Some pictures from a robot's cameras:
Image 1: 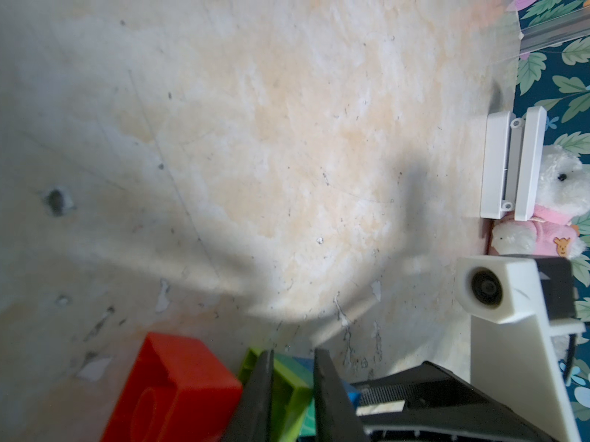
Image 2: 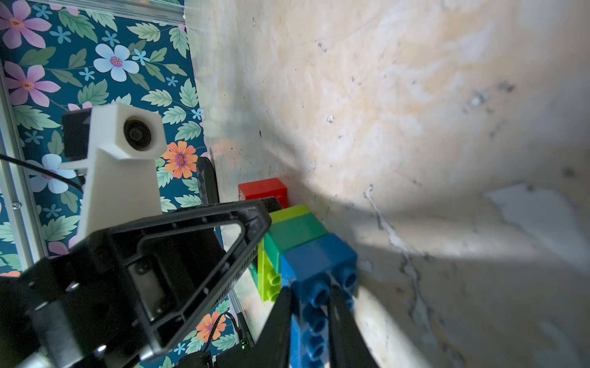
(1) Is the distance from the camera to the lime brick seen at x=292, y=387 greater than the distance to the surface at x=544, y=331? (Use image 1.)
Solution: no
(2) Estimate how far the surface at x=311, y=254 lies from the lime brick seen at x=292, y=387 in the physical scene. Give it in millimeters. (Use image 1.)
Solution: 58 mm or so.
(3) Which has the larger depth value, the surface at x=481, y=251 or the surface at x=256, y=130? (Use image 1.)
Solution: That would be the surface at x=481, y=251.
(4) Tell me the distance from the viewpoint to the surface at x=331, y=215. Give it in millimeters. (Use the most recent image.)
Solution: I'd say 109 mm.
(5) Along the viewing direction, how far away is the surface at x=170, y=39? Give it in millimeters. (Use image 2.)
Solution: It's 609 mm away.
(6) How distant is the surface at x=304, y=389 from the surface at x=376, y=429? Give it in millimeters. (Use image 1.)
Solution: That's roughly 29 mm.
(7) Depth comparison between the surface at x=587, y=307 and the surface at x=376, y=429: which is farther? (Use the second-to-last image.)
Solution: The surface at x=587, y=307 is further away.
